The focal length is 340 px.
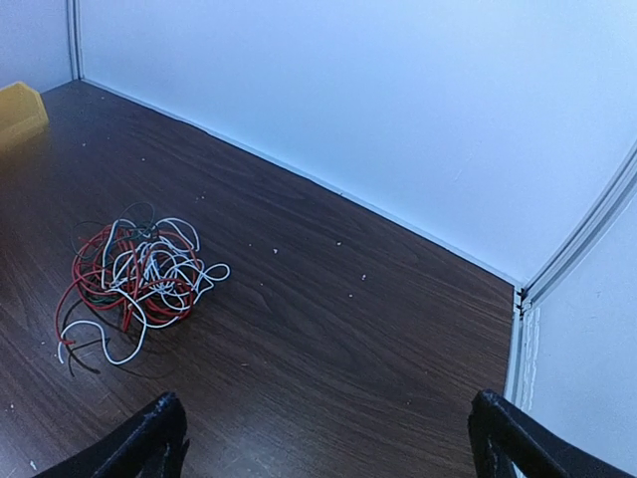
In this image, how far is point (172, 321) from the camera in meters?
0.309

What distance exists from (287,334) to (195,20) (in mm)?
539

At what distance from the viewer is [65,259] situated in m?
0.323

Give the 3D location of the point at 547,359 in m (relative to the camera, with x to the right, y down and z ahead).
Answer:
(0.301, 0.165, 0.363)

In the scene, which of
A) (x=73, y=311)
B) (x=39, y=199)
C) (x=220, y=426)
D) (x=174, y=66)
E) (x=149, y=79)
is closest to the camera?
(x=220, y=426)

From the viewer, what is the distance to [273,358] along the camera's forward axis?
31.2 centimetres

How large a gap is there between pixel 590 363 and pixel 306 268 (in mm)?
357

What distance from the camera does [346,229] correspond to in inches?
18.55

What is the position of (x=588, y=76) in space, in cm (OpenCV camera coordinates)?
(32.6, -19.7, 29.2)

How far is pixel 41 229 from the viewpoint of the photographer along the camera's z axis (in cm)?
33.9

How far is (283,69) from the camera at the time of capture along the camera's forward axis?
0.477 meters

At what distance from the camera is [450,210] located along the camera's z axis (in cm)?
48.7

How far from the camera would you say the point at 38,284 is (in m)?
0.288

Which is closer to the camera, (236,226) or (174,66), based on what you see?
(236,226)

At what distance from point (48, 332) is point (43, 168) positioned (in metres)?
0.318

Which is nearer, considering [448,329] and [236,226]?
[448,329]

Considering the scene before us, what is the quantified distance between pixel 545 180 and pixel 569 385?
0.884 feet
